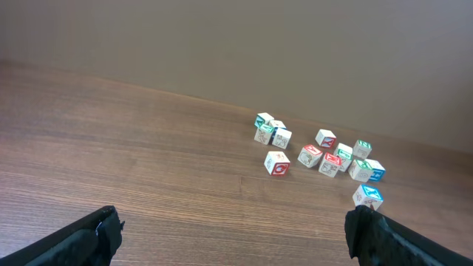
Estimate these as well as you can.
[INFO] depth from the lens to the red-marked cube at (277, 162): 41 cm
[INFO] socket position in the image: not visible
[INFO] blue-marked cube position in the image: (366, 196)
